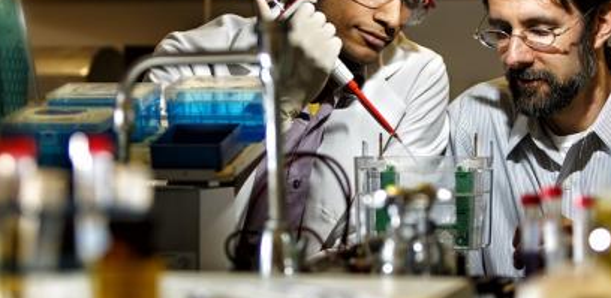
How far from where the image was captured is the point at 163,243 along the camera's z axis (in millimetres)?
2196

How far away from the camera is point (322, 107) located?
2.70 meters

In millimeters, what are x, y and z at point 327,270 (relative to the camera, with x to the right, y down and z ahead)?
(28, 156, 1886)

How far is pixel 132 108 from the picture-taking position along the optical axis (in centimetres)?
204

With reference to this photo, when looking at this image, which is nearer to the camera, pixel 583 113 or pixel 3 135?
pixel 3 135

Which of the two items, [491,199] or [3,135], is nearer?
[3,135]

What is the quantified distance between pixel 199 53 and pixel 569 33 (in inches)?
50.0

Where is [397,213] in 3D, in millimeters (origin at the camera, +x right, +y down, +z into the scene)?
(116, 81, 1835)

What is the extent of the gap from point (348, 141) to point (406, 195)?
2.89ft

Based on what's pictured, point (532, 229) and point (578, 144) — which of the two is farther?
point (578, 144)

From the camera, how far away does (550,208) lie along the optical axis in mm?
1441

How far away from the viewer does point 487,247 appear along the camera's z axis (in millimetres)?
2754

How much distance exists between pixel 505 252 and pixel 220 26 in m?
0.73

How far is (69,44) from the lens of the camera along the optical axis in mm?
3938

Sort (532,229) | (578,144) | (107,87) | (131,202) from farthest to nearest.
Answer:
(578,144), (107,87), (532,229), (131,202)

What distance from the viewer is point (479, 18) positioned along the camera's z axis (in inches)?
120

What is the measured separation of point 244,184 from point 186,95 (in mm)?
178

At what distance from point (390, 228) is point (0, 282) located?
0.70 meters

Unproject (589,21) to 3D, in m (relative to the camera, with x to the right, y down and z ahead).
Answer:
(0.59, -0.26, 3.00)

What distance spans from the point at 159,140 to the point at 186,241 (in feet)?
0.56

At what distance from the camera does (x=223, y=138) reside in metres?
2.22

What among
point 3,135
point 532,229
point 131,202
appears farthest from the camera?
point 3,135

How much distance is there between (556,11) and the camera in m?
2.92
